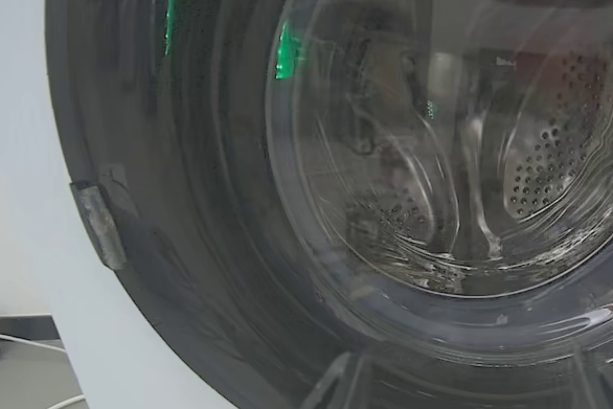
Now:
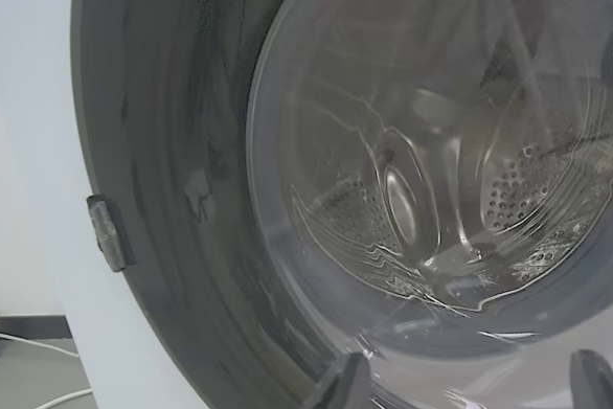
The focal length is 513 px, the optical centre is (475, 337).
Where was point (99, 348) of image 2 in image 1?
[92, 352]
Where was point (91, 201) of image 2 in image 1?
[78, 187]
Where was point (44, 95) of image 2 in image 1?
[23, 64]
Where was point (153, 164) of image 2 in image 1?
[148, 142]
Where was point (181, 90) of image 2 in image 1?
[180, 53]
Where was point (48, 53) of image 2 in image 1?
[26, 14]
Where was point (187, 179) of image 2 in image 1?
[189, 159]
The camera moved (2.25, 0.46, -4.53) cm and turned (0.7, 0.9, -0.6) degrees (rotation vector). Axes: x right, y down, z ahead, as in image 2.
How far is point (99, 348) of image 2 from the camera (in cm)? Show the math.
Match in image 1: (92, 352)
Lens distortion: too large to triangulate
Depth ≈ 39.1 cm
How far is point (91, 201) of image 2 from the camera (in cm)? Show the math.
Match in image 1: (78, 187)
Lens distortion: too large to triangulate
Depth ≈ 30.3 cm
